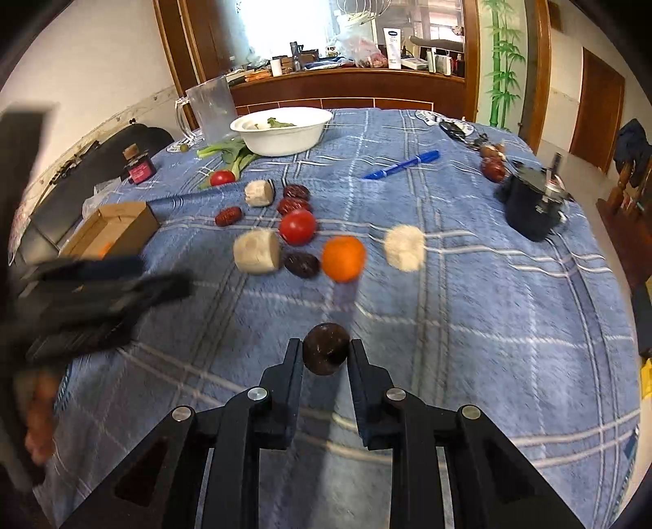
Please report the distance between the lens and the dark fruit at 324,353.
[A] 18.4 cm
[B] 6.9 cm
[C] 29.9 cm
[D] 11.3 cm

D

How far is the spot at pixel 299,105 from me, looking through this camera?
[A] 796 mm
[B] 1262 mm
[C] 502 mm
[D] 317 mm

A

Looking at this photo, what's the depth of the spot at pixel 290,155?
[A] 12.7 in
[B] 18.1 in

A

